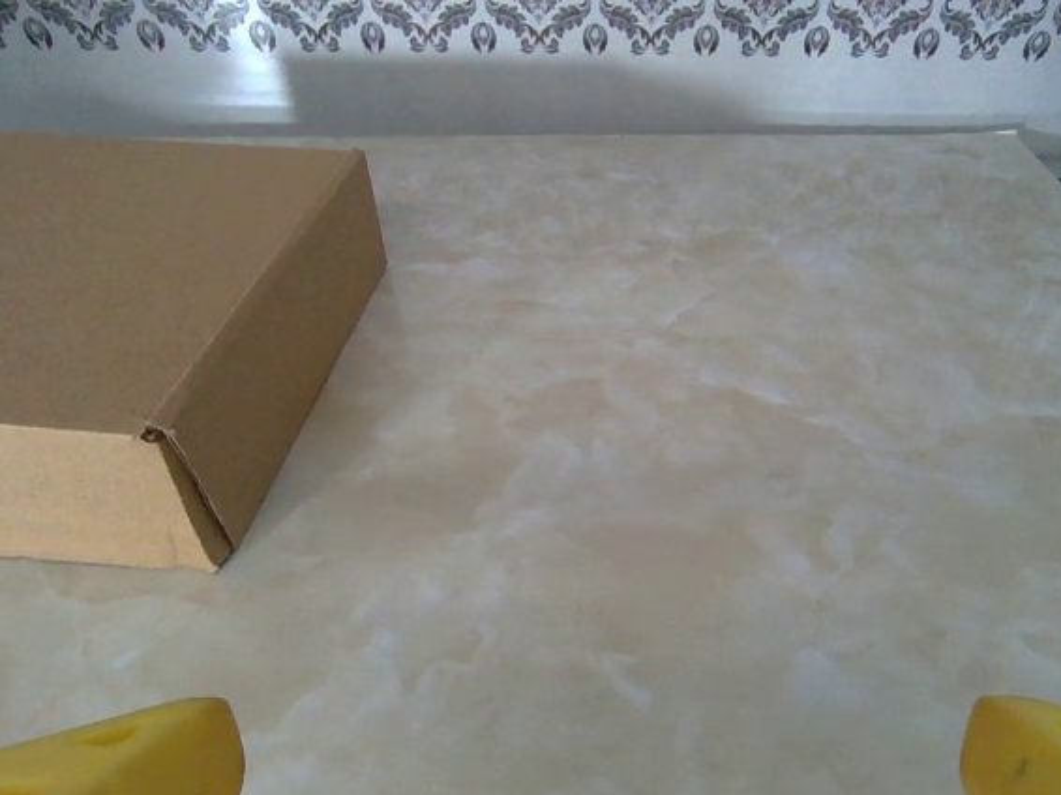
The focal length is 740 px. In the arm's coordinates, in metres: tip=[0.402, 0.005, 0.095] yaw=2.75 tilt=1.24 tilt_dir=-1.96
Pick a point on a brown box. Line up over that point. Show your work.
Brown box: pixel (150, 317)
Spot straight below the gripper: below the image
Error right in the image ≈ -0.127 m
Error up in the image ≈ 0.134 m
Image right, in the arm's axes = (cos(yaw), sin(yaw)) = (cos(2.75), sin(2.75)) = (-0.924, 0.382)
Image up, in the arm's axes = (-sin(yaw), cos(yaw)) = (-0.382, -0.924)
Move = error right × image right + error up × image up = -0.127 × (-0.924, 0.382) + 0.134 × (-0.382, -0.924) = (0.066, -0.172) m
New position = tip + move = (0.402, 0.005) + (0.066, -0.172) = (0.468, -0.167) m
Distance to move = √(0.066² + (-0.172)²) = 0.184 m
Lined up already (within 0.02 m)? 0.184 ≥ 0.02, so no
